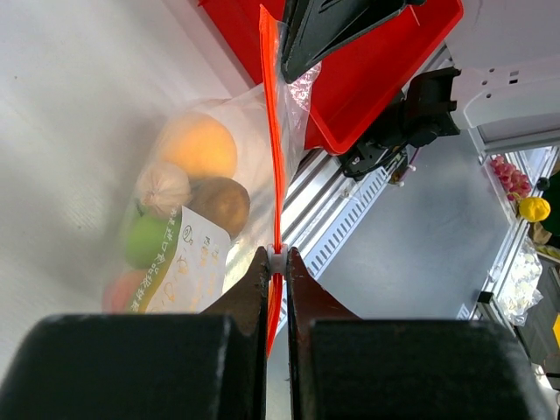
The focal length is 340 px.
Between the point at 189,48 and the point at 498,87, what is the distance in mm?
360

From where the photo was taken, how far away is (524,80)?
1.228 ft

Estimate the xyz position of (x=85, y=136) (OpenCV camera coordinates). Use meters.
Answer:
(-0.194, -0.075, 0.332)

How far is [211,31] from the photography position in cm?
41.1

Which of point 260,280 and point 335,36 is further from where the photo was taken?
point 335,36

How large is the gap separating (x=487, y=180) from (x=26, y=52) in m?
0.85

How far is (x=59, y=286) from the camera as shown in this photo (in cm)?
31.6

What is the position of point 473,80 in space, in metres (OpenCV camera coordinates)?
(0.233, -0.162, 0.413)

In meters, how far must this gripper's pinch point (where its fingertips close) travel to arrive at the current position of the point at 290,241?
0.32

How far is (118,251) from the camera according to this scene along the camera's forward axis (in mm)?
346

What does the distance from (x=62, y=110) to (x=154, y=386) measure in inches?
14.59

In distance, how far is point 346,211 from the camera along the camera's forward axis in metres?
0.53

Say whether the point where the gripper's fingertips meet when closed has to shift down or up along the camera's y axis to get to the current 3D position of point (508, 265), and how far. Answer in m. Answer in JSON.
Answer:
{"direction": "down", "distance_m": 0.111}

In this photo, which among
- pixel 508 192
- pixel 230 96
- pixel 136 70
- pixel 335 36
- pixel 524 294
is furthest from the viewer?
pixel 524 294

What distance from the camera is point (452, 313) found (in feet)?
2.23

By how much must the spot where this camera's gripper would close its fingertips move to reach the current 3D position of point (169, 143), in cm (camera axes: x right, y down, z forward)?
(-10.3, -8.1, 16.5)

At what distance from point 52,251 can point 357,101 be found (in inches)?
17.02

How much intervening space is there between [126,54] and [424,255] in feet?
1.86

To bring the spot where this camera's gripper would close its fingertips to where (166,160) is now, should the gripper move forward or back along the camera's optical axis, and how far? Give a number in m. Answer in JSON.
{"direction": "forward", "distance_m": 0.151}

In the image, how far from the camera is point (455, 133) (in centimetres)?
45.4

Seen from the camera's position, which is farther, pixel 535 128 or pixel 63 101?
pixel 535 128

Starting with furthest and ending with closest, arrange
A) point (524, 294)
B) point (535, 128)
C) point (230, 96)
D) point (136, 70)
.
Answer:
point (524, 294), point (535, 128), point (230, 96), point (136, 70)

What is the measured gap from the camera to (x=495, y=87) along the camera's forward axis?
0.39 meters

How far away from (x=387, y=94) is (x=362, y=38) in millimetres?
146

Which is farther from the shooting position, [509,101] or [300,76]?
[509,101]

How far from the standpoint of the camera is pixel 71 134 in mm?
325

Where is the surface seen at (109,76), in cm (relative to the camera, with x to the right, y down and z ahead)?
(-17.7, -13.9, 34.6)
